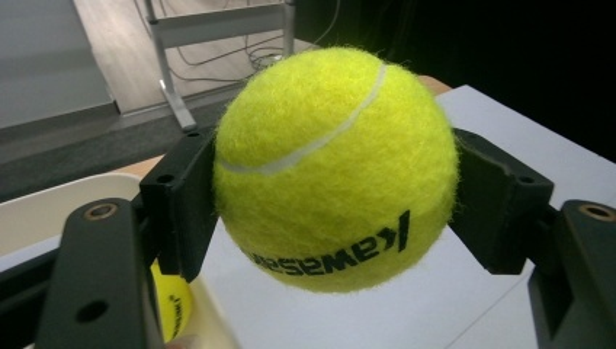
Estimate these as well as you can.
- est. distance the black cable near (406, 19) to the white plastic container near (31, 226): 1591mm.
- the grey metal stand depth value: 1563mm.
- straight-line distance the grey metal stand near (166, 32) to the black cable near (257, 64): 697mm.
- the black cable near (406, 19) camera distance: 1451mm.
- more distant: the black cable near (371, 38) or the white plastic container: The black cable.
